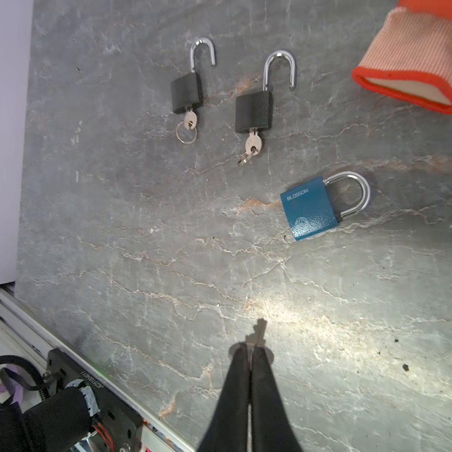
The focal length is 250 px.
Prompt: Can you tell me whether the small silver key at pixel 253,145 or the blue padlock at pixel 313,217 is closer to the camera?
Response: The blue padlock

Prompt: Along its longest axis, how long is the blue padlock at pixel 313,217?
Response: 6.1 cm

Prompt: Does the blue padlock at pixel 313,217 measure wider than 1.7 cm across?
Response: Yes

